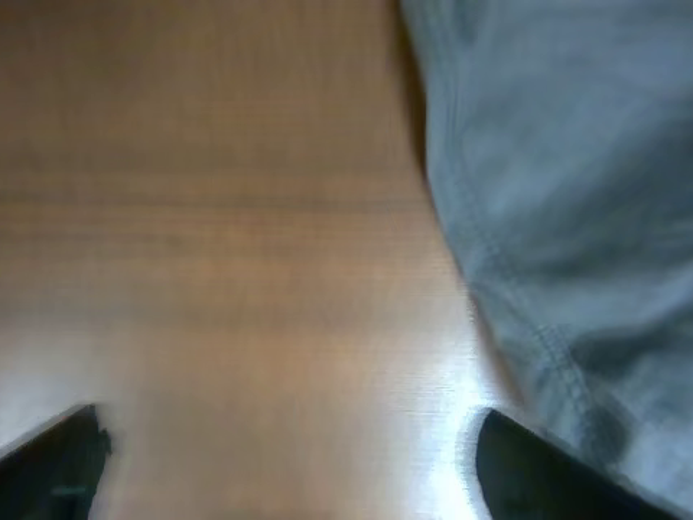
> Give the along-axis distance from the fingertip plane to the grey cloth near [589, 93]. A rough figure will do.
176 mm
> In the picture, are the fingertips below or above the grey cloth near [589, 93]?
below
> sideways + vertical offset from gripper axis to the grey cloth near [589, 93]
right 150 mm and up 50 mm
